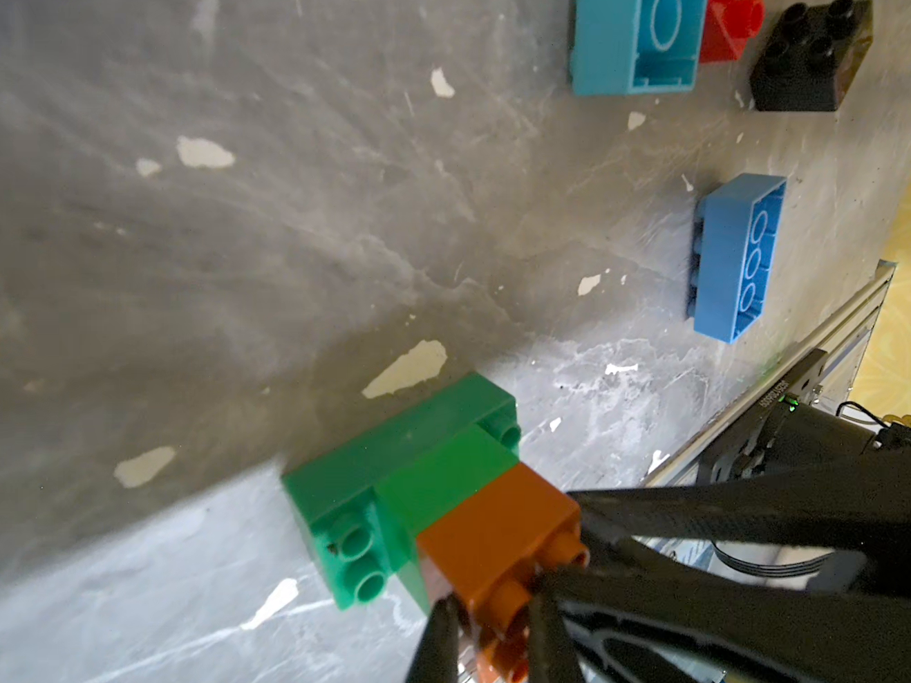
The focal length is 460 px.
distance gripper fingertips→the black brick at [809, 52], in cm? 21.9 cm
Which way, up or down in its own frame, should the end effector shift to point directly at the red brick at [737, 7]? up
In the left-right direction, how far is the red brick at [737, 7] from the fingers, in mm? 76 mm right
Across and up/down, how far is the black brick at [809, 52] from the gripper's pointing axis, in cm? 12.5 cm right and 10.6 cm up
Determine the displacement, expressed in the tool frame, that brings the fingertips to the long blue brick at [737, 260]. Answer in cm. 10.7 cm right, 3.5 cm up and 13.0 cm forward
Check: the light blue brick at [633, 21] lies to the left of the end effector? no
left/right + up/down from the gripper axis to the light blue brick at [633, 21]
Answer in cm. 3.5 cm right and 10.6 cm up
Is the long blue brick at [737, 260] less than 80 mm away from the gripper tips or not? no
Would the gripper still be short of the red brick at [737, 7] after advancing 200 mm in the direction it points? no
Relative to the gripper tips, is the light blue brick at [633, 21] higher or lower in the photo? higher
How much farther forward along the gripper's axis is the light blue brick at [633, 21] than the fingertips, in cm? 6.9 cm
